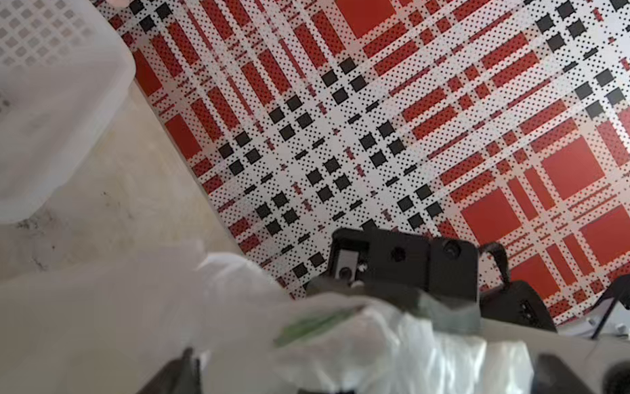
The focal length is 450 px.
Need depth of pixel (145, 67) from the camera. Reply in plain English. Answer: Pixel (145, 67) appears at a camera distance of 0.75 meters.
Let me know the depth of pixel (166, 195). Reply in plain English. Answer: From where the picture was taken, pixel (166, 195) is about 0.61 meters away.
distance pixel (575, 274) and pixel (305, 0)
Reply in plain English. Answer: The segment joining pixel (575, 274) and pixel (305, 0) has a length of 0.57 meters.
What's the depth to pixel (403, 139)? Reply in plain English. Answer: The depth of pixel (403, 139) is 0.69 meters.
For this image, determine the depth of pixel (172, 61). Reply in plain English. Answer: From where the picture was taken, pixel (172, 61) is about 0.74 meters away.
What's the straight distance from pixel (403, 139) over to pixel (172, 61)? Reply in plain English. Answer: The 3D distance between pixel (403, 139) and pixel (172, 61) comes to 0.39 meters.
